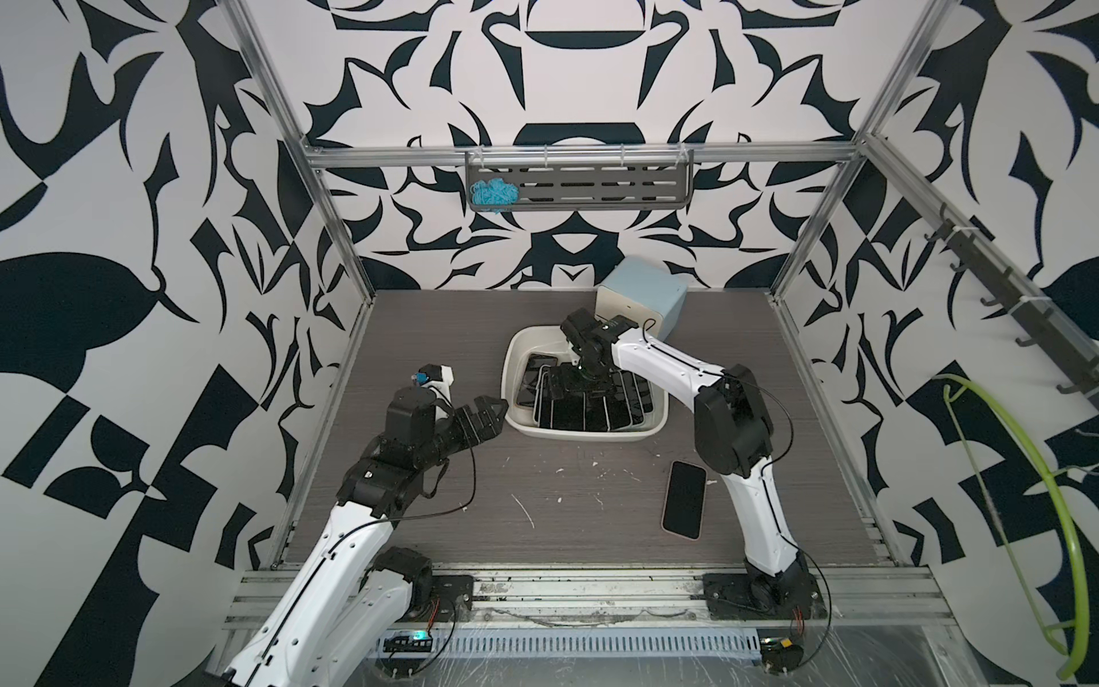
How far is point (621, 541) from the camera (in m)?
0.826
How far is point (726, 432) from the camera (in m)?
0.563
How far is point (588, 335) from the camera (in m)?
0.745
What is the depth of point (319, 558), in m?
0.467
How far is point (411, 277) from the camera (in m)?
1.230
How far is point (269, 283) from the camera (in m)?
0.857
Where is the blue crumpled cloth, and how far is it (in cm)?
(495, 194), 92.2 cm
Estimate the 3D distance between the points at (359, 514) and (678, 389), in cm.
43.9
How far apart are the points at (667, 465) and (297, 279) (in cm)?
89.2
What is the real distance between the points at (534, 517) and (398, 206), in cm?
78.1
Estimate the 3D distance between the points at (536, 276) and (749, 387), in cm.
76.0
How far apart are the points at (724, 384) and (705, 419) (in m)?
0.071
